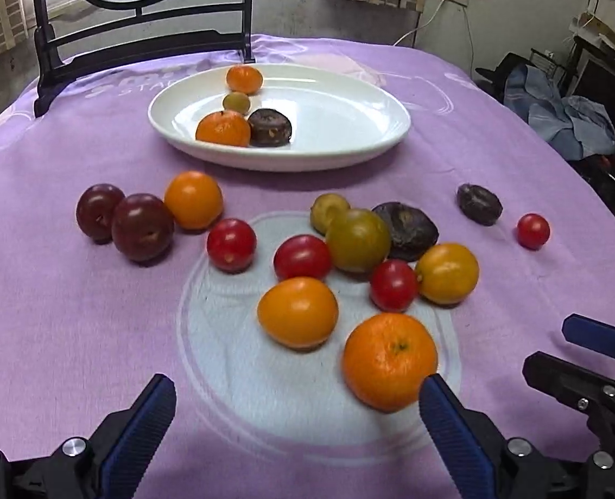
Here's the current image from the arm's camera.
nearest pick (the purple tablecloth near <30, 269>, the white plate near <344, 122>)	purple tablecloth
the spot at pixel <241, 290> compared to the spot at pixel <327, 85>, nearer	spot at pixel <241, 290>
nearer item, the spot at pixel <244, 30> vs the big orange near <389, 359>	big orange near <389, 359>
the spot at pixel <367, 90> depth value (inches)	14.3
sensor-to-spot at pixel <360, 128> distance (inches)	12.9
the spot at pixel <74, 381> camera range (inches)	5.3
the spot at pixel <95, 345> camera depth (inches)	5.9
